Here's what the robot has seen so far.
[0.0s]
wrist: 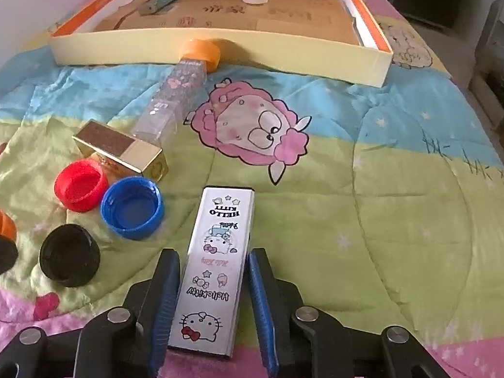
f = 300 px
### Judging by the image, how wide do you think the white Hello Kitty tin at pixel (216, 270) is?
0.024 meters

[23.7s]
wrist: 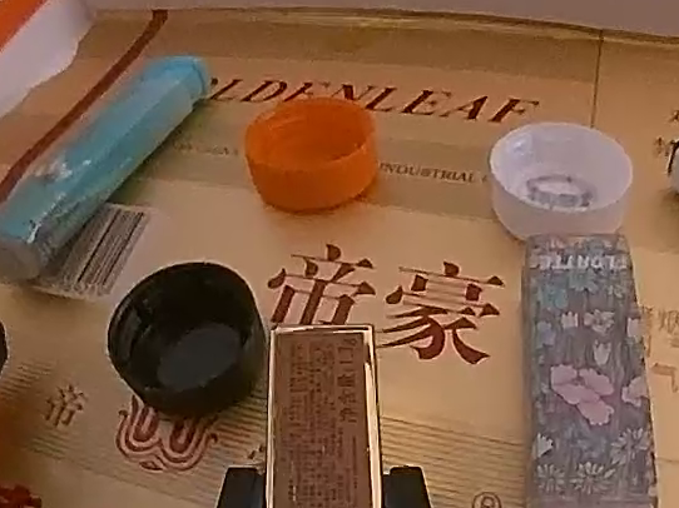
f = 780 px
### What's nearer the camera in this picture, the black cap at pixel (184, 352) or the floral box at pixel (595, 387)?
The floral box

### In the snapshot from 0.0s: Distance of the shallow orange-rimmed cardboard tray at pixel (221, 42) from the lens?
0.209 meters

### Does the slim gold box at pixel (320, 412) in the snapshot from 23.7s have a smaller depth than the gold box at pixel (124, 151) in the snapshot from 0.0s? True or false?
True

